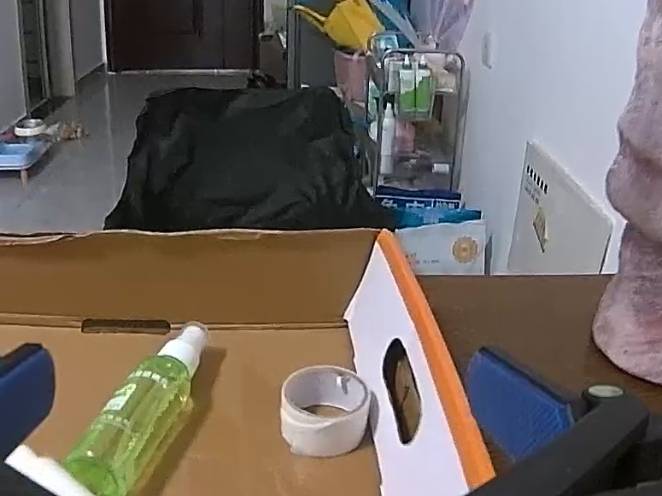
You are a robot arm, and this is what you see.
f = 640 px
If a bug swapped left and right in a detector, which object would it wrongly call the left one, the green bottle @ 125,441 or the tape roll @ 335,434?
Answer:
the tape roll
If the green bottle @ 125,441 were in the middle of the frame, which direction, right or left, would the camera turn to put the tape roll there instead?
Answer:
right
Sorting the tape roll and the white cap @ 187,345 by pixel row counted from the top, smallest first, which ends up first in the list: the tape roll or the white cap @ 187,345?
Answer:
the white cap
